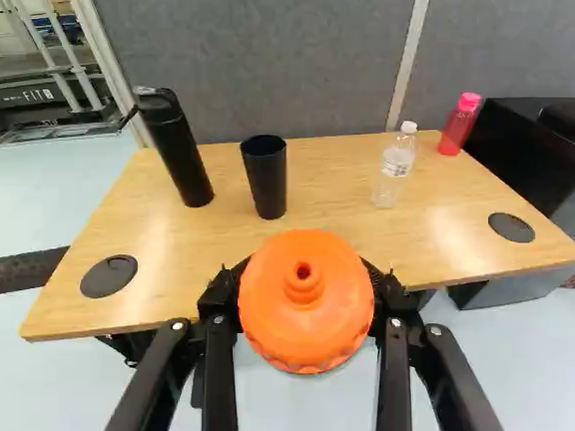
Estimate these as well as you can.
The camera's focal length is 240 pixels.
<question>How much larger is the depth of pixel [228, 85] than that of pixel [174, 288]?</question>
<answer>30.6 centimeters</answer>
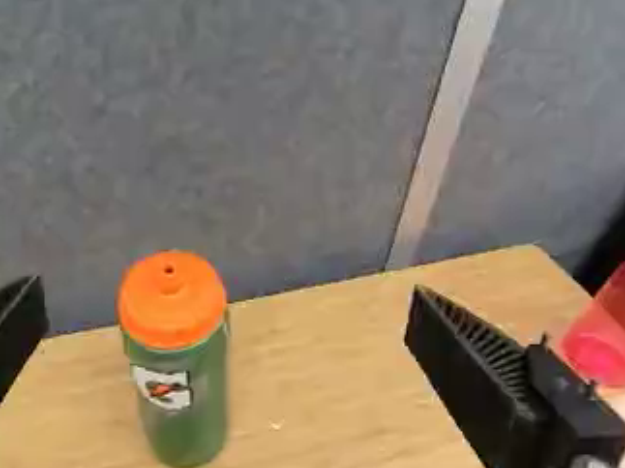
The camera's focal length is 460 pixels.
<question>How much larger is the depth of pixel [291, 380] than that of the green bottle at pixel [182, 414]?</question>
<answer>14.9 centimeters</answer>
